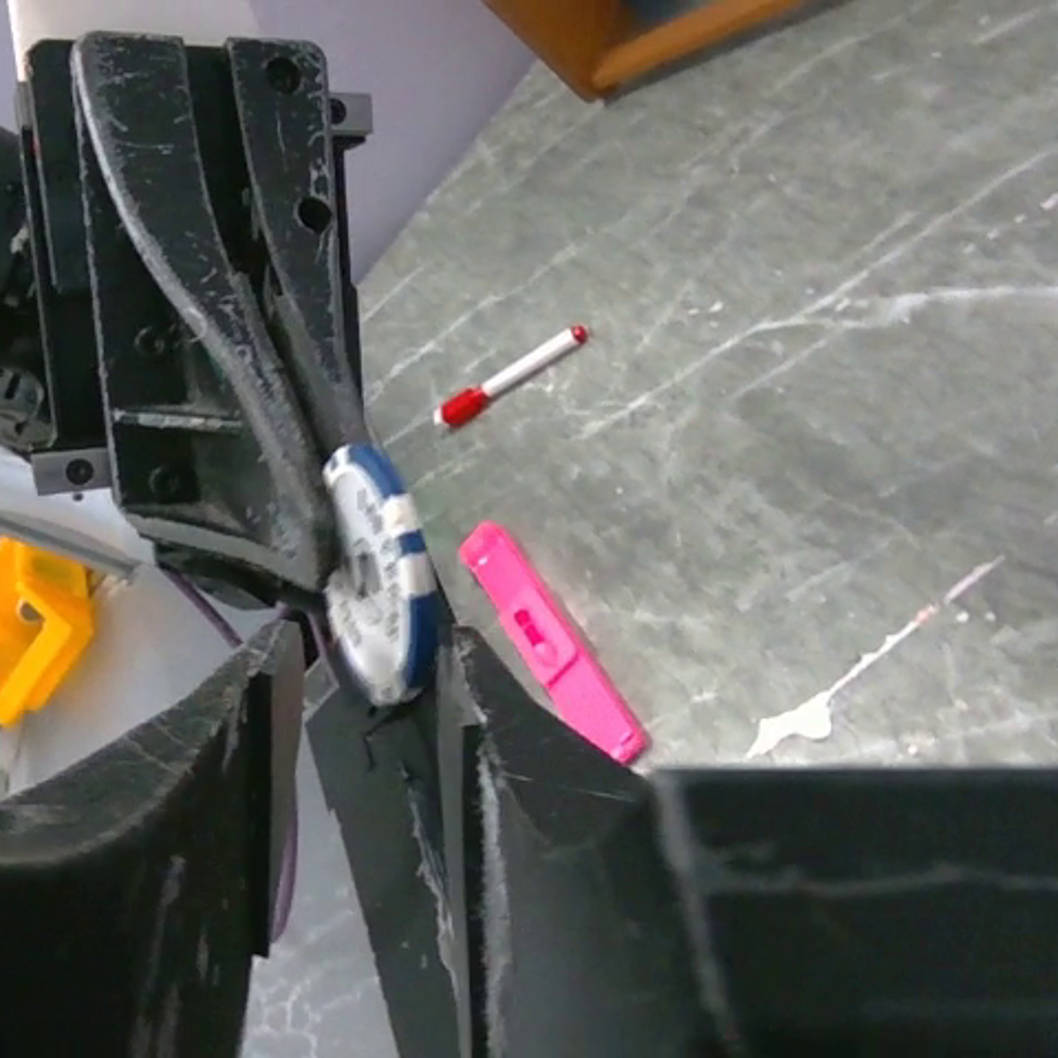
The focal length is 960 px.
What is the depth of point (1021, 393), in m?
0.348
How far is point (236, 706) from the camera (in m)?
0.108
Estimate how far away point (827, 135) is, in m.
0.460
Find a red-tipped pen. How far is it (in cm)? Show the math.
Position in the image: (510, 375)
Opposite edges: (438, 423), (587, 334)
Apparent size = √((587 - 438)² + (423 - 334)²) = 174 px
Physical size ≈ 10.7 cm
Distance = focal length · physical size / apparent size = 960 · 10.7 / 174 = 59.0 cm
